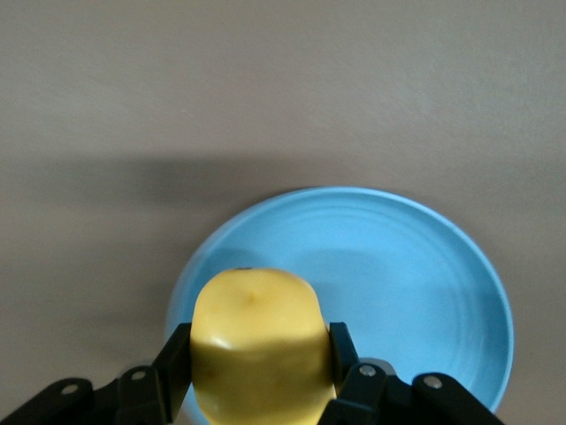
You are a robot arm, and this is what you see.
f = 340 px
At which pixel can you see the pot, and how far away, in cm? not in this picture
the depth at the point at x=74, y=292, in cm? 22.8
